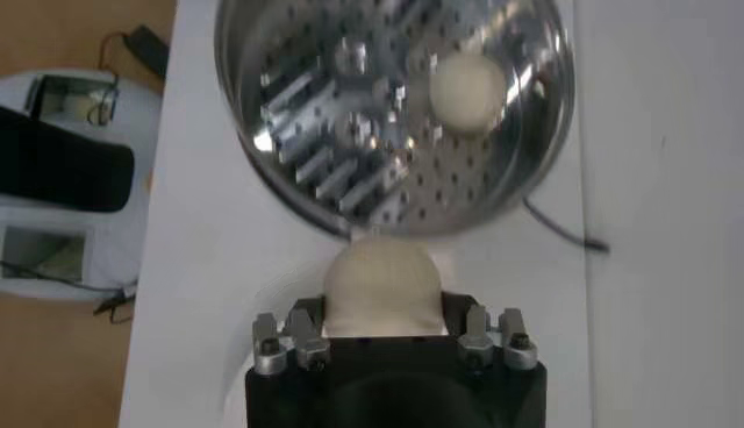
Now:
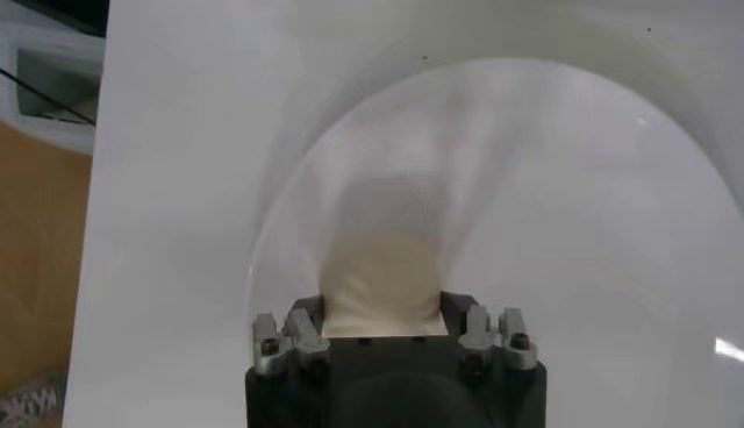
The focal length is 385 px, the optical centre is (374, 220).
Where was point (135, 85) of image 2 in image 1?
[151, 322]
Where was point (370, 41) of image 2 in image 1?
[280, 285]
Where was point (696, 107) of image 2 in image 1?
hidden
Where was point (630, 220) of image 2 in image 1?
hidden
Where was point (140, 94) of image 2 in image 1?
[154, 327]
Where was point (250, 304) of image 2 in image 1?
out of view
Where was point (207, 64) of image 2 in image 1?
[192, 306]
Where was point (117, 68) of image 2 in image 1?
[141, 313]
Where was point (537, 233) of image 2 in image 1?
hidden
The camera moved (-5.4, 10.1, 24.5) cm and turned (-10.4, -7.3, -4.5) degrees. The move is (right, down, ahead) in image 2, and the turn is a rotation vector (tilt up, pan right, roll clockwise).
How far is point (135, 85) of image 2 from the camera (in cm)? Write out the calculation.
In image 1: (151, 322)
Lens distortion: small
Corrected for the turn = (151, 322) rotated by (10.4, 7.3, 4.5) degrees = (213, 232)
Disparity in y = 232 - 85 = 147 px
Pixels from centre = 232 - 220 = 12 px
Depth = (focal length * move down - pixels from centre * move ahead) / disparity = (385 * 10.1 - 12 * 24.5) / 147 = (3888.5 - 294) / 147 = 3594.5 / 147 = 24.5 cm
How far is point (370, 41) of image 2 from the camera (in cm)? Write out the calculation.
In image 1: (280, 285)
Lens distortion: small
Corrected for the turn = (280, 285) rotated by (10.4, 7.3, 4.5) degrees = (330, 208)
Disparity in y = 208 - 41 = 167 px
Pixels from centre = 208 - 220 = -12 px
Depth = (focal length * move down - pixels from centre * move ahead) / disparity = (385 * 10.1 - (-12) * 24.5) / 167 = (3888.5 - (-294)) / 167 = 4182.5 / 167 = 25.0 cm
